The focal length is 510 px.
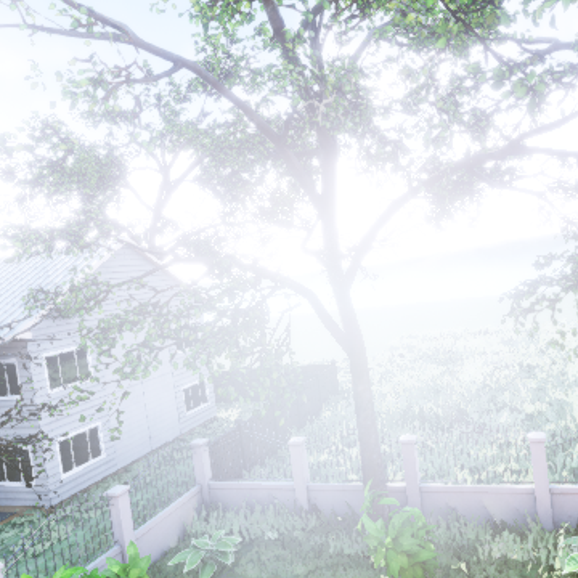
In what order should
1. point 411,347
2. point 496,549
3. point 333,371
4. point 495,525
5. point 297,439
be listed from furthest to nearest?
1. point 411,347
2. point 333,371
3. point 297,439
4. point 495,525
5. point 496,549

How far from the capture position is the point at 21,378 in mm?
18697

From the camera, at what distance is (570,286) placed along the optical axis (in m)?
11.0

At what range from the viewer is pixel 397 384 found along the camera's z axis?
27932 mm

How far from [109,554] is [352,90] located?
38.9 feet

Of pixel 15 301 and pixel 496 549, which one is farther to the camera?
pixel 15 301

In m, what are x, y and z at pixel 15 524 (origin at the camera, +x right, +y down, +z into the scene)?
(-8.87, 7.85, 18.52)

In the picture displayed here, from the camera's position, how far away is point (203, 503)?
1627 centimetres

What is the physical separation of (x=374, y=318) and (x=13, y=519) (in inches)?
2166

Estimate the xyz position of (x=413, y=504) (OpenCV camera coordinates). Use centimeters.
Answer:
(341, 583, 1342)

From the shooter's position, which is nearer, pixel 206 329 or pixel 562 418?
pixel 206 329

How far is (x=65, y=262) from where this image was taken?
22207 mm

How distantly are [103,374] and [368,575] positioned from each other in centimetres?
1340

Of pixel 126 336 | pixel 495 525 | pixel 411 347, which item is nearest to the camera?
pixel 495 525

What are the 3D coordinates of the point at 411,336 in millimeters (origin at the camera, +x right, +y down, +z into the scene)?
(11156, 4284, 44499)

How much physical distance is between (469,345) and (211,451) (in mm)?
26324

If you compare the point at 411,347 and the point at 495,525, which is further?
the point at 411,347

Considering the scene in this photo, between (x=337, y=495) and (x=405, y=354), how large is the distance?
76.8 ft

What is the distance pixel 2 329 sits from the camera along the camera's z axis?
1850cm

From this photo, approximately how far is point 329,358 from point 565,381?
21696mm

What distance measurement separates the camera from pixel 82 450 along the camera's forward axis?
20.0 m

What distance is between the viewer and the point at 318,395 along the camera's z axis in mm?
25211

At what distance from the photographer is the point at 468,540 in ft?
40.6
